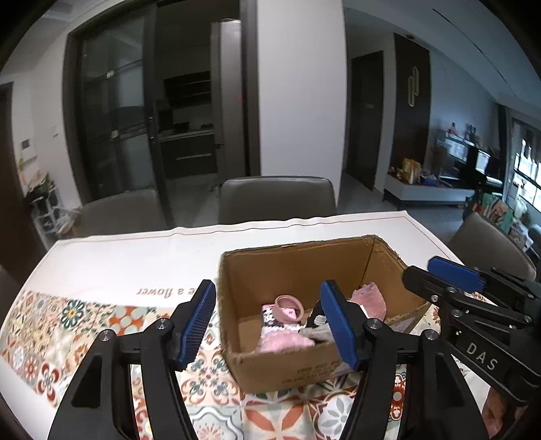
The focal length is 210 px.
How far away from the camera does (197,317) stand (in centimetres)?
8.9

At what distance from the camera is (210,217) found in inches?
82.10

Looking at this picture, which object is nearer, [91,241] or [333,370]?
[333,370]

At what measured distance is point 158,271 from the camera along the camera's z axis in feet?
1.434

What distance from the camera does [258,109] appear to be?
1.133 metres

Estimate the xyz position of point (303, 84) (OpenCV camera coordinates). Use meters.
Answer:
(0.225, -0.915, 1.064)

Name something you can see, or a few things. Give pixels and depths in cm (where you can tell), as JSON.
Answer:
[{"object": "cardboard box", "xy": [290, 267], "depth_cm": 29.0}, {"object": "pink ring", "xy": [287, 306]}, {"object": "pink cloth", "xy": [369, 299], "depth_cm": 26.0}]

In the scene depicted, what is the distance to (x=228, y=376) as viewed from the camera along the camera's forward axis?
0.814 ft

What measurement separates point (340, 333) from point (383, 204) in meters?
2.707

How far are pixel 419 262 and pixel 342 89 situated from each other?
1.214 meters

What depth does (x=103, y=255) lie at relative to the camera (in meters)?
0.482

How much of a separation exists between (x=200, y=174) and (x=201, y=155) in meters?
0.309

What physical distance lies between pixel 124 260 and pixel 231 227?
0.326m

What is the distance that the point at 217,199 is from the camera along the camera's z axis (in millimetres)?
2431

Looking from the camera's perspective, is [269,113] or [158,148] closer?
[269,113]

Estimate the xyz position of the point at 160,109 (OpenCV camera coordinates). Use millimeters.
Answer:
(-1794, -2011, 2702)

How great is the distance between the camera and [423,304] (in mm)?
184

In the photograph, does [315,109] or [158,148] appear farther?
[158,148]
